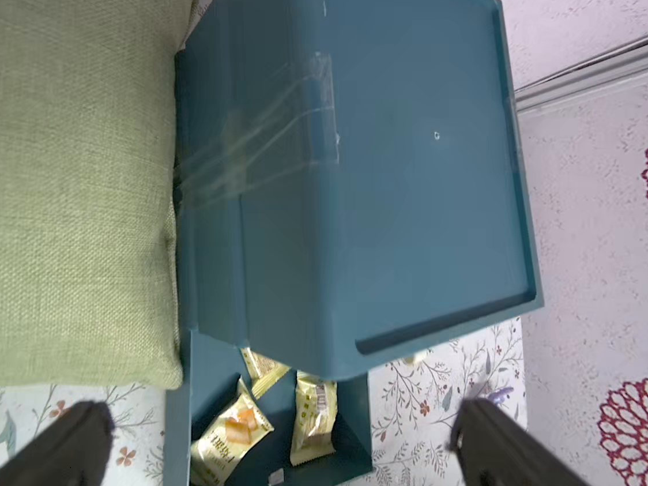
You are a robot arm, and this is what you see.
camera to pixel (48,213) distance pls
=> 18.2 centimeters
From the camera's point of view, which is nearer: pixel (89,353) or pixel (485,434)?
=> pixel (485,434)
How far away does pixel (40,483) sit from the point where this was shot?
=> 7.2 centimeters
